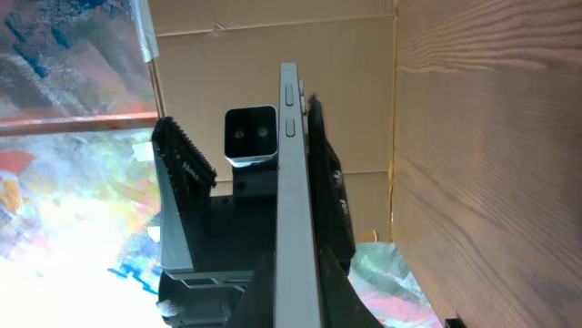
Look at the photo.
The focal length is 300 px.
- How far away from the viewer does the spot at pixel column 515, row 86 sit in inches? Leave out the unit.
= 12.3
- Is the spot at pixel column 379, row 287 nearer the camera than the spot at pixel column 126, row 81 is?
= no
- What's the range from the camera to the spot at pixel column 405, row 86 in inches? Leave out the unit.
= 25.2
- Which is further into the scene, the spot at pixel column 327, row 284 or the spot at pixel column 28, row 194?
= spot at pixel column 28, row 194
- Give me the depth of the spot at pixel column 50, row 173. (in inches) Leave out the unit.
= 32.8
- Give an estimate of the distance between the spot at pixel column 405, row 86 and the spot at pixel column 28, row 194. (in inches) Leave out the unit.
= 42.0
